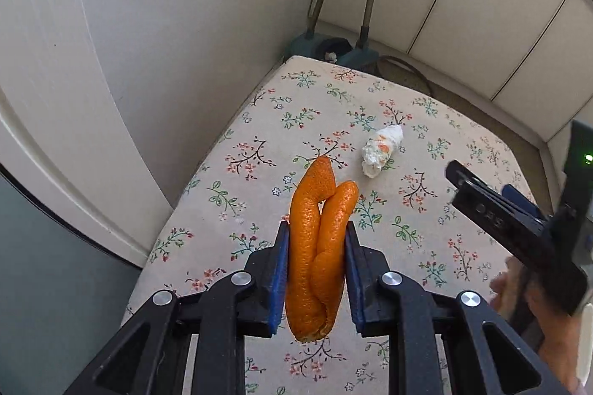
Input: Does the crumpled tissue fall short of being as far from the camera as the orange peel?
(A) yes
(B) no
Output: B
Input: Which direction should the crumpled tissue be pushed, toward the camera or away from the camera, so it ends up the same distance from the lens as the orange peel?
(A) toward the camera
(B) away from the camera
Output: A
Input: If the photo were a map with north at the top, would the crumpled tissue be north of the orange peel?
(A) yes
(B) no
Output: A
